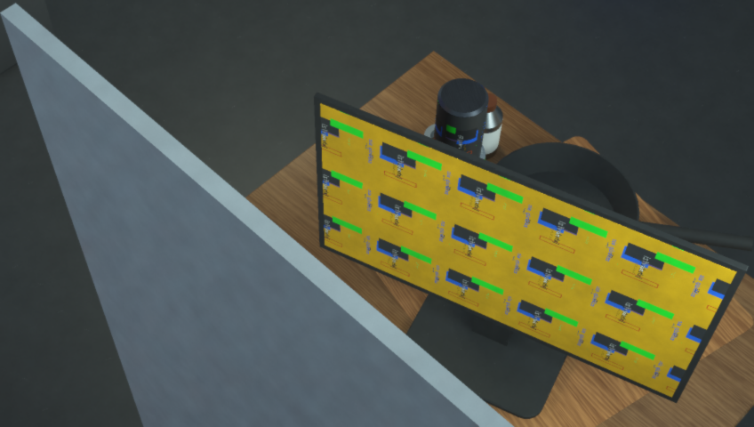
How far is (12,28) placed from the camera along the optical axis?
1.221 meters

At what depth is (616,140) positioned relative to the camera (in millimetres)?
2691

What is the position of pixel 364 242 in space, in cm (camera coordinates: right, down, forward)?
(-1.8, 4.0, 161.6)

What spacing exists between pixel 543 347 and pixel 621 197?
11.46 inches

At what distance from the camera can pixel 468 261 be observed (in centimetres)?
152.7

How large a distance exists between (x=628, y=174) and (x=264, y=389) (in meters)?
1.483

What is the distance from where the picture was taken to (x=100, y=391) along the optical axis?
7.558 ft

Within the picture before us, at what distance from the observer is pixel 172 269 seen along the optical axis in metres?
1.332

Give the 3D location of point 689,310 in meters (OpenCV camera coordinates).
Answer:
(0.371, 0.116, 1.383)

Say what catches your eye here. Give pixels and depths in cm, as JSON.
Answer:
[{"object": "can", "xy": [461, 115], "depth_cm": 148.5}]

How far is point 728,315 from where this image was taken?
171.8cm

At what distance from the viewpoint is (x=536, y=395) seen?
1.627m

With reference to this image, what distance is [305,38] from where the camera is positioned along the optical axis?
2.853 m

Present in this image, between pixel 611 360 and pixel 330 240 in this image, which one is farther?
pixel 330 240

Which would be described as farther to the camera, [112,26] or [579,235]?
[112,26]

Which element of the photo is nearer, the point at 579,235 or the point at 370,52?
the point at 579,235

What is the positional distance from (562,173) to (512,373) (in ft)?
1.219

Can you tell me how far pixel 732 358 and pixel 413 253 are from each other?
1.630 ft
